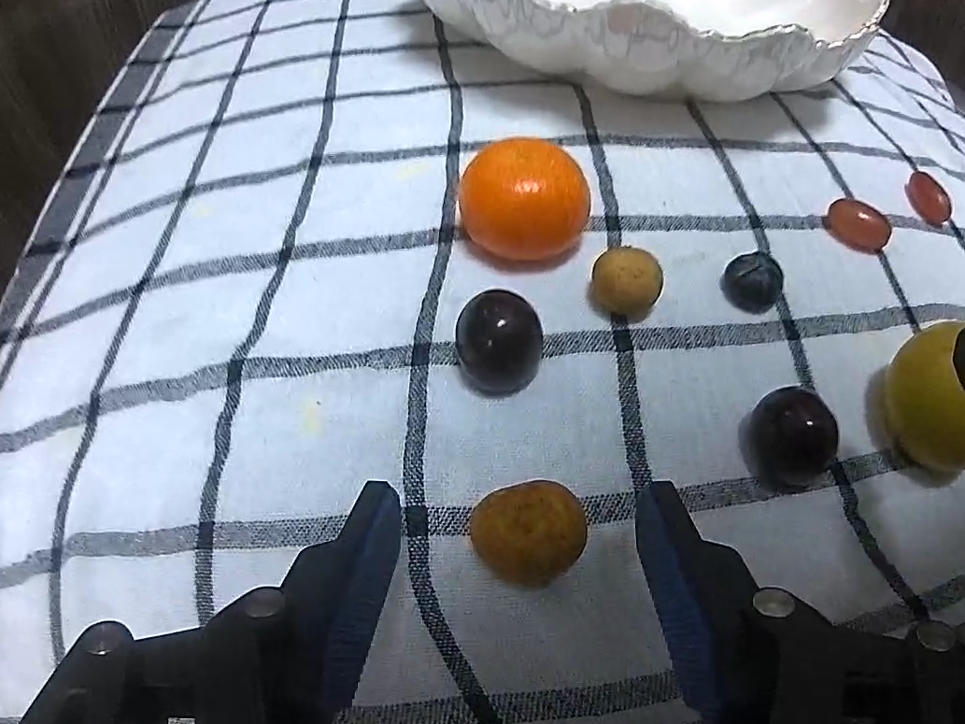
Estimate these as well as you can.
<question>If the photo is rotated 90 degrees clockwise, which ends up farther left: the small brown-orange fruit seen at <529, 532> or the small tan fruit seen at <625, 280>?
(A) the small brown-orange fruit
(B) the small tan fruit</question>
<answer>(A) the small brown-orange fruit</answer>
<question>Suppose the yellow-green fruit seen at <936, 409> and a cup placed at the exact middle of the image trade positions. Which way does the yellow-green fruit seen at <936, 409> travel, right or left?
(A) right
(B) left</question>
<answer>(B) left</answer>
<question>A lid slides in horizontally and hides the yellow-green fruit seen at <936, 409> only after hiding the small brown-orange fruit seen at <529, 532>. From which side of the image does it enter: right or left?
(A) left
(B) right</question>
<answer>(A) left</answer>
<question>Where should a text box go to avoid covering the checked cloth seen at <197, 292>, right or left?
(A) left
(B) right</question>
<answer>(B) right</answer>
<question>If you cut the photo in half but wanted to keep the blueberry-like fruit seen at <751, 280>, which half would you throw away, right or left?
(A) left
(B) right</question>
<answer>(A) left</answer>
